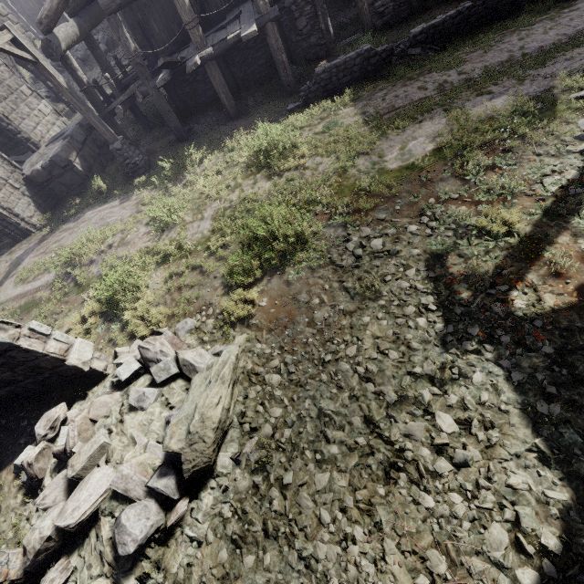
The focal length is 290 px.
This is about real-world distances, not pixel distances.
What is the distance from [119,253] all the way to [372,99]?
8.53m

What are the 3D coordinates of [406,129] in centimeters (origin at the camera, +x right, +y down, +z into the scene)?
(282, -400, 718)

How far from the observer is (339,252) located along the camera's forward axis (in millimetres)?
5918

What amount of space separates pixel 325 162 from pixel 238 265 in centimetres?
365

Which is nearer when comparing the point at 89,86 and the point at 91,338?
the point at 91,338

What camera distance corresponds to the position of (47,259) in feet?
32.0

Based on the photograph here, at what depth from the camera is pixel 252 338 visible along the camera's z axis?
550 cm

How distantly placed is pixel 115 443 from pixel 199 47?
457 inches

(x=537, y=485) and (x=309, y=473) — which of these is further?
(x=309, y=473)

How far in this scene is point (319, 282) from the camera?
223 inches

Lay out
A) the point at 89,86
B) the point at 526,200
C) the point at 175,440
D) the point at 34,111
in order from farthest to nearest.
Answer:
the point at 34,111, the point at 89,86, the point at 526,200, the point at 175,440

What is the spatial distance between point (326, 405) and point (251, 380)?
1365 mm

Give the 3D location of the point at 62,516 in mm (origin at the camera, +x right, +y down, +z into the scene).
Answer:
(-3227, 3150, 4105)

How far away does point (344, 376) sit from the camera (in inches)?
179

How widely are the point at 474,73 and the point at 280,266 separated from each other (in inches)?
283

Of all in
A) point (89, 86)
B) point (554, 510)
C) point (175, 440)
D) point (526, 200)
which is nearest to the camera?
point (554, 510)

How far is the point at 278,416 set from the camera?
14.9ft

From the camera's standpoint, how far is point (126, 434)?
470 centimetres

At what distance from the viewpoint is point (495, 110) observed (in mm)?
6418

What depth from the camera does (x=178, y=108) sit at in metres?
12.8

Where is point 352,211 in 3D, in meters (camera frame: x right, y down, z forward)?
(1.34, -1.78, 6.44)

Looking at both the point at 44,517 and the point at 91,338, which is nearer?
the point at 44,517

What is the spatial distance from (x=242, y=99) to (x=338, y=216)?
9.10 m
